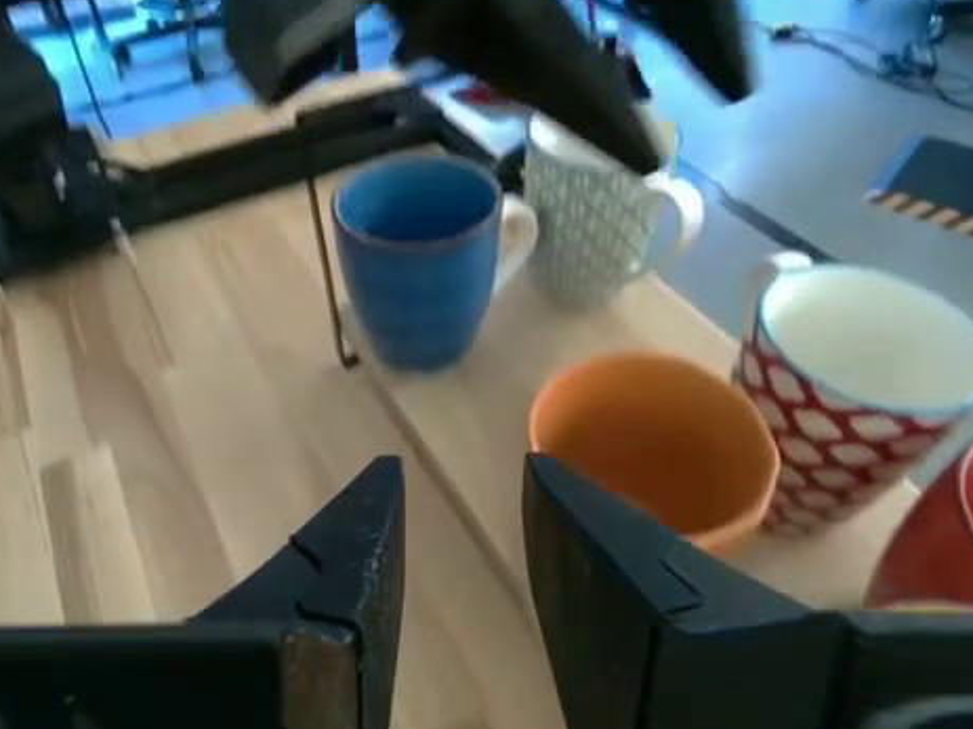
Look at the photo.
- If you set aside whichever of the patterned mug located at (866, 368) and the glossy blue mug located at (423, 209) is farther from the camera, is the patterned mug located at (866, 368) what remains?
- yes
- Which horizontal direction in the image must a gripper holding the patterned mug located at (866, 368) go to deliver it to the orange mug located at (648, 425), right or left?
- left
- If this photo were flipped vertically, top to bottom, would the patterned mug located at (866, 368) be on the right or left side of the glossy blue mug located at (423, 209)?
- right
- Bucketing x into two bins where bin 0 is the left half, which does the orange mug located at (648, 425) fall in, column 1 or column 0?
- column 1
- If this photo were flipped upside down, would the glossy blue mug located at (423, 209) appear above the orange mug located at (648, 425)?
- no
